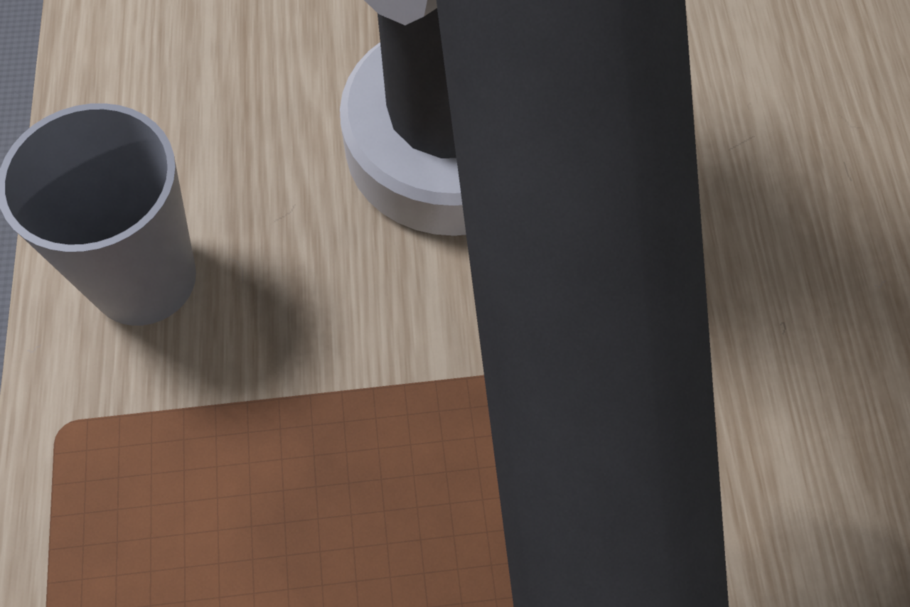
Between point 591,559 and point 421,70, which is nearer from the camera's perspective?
point 591,559

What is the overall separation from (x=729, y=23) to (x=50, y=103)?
355mm

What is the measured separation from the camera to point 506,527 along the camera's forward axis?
0.312m

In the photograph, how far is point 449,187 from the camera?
493mm

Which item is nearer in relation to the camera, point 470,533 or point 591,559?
point 591,559

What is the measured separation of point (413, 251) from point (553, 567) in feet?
0.812

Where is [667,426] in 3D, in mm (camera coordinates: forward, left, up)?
(281, -55, -32)

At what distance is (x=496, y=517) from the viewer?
1.511 feet

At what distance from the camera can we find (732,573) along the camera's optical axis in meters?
0.450

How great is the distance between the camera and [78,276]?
0.444 meters

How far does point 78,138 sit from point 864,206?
1.194ft

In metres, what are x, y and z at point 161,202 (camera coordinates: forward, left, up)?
(0.427, 0.115, 0.039)

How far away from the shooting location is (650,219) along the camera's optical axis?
0.268 metres

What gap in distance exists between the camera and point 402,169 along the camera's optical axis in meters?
0.497

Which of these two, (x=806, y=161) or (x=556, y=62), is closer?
(x=556, y=62)

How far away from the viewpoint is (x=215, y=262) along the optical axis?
0.516m

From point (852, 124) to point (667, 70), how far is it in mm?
325
